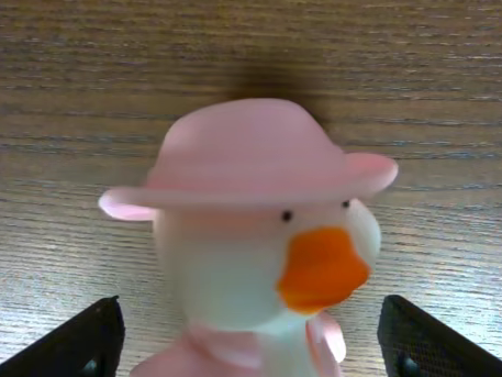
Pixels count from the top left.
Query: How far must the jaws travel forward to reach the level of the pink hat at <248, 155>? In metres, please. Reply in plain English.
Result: Moving straight along its axis, the tool tip reaches the level of the pink hat at <248, 155> after 0.007 m.
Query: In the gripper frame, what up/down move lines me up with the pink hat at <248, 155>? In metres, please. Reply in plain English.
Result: The TCP, moving up or down in the end effector's frame to center on the pink hat at <248, 155>, needs to go 0.043 m up.
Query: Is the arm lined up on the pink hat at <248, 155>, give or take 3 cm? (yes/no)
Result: No.
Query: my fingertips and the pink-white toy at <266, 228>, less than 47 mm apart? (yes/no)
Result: Yes.
